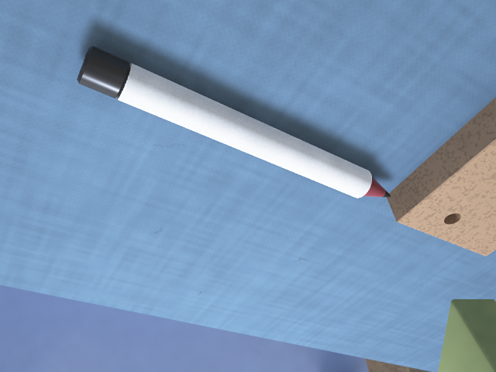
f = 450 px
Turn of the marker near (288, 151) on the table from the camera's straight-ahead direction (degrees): 54 deg
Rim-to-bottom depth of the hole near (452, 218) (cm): 0.4 cm
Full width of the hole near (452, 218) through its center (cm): 0.8 cm
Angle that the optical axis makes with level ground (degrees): 45 deg
